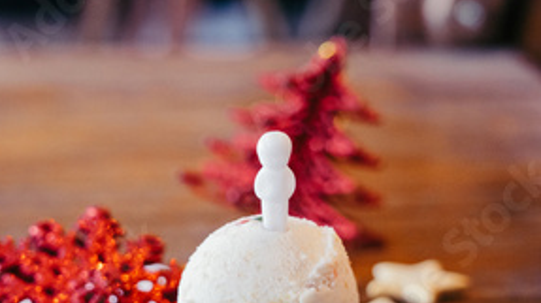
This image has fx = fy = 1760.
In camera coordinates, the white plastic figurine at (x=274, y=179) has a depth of 23 inches.
